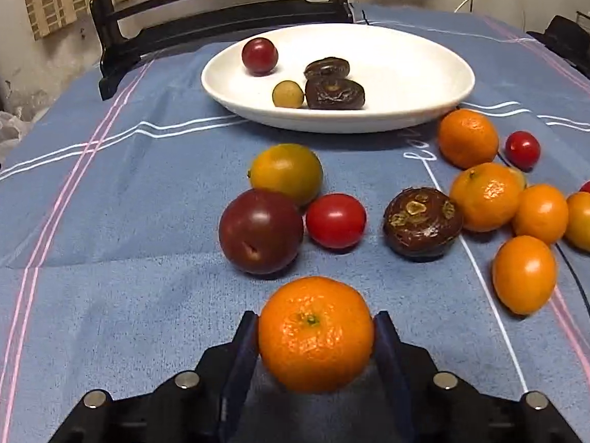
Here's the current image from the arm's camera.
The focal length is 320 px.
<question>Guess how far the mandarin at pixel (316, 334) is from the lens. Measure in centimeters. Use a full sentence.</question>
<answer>The distance between the lens and the mandarin at pixel (316, 334) is 10.2 cm.</answer>
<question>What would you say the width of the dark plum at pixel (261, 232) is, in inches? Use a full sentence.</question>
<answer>Edge to edge, the dark plum at pixel (261, 232) spans 1.6 in.</answer>
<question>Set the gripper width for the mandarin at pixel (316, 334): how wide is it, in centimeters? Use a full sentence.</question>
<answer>The mandarin at pixel (316, 334) has a width of 4.1 cm.</answer>
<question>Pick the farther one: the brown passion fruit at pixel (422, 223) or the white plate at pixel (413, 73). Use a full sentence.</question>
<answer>From the camera's viewpoint, the farther of the brown passion fruit at pixel (422, 223) and the white plate at pixel (413, 73) is the white plate.</answer>
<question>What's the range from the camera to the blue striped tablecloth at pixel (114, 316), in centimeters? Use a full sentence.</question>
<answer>The z-distance from the camera to the blue striped tablecloth at pixel (114, 316) is 14.3 cm.</answer>
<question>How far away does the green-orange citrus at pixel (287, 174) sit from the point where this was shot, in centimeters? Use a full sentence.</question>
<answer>The green-orange citrus at pixel (287, 174) appears at a camera distance of 16.4 cm.</answer>
